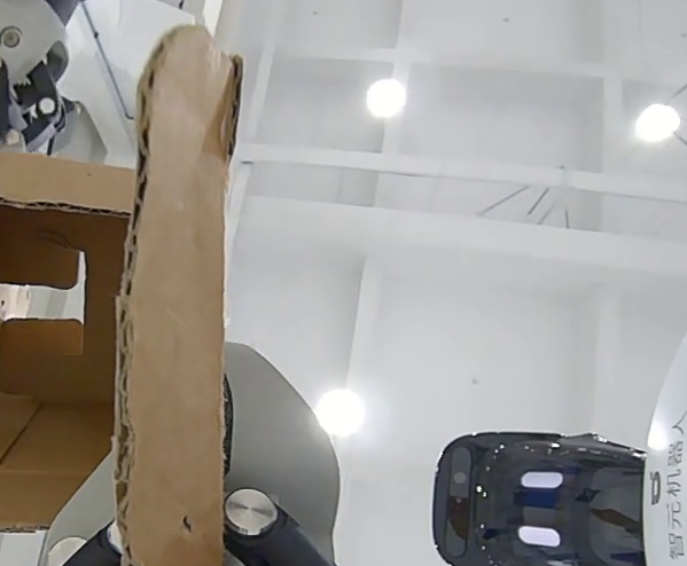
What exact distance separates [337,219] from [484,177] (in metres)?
1.061

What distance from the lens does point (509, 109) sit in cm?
438.9

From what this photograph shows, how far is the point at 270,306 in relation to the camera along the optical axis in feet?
12.446

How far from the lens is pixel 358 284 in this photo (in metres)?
3.904

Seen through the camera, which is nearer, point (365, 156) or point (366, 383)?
point (366, 383)

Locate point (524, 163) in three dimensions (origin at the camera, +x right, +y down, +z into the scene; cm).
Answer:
(118.3, -80.6, 429.3)

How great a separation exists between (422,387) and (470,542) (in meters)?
3.228

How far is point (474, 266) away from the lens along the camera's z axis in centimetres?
400.7

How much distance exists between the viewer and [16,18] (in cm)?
26.6

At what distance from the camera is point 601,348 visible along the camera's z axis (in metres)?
3.930

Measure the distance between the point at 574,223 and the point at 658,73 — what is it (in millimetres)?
1325

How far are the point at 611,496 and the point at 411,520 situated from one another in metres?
3.210

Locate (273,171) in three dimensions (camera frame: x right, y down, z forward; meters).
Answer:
(-0.554, -0.791, 4.074)

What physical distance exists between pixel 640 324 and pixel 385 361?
1694mm

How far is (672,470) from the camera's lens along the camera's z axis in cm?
31.8

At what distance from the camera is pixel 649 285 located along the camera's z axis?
410.6 centimetres

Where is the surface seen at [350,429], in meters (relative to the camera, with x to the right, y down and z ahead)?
(0.007, 0.948, 3.580)

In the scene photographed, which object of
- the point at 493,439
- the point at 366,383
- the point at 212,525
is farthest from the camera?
the point at 366,383

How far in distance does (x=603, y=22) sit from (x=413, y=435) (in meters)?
3.324

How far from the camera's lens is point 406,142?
4.237m

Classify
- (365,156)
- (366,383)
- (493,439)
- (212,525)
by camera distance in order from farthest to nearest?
(365,156)
(366,383)
(493,439)
(212,525)

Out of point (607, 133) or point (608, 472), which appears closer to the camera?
point (608, 472)
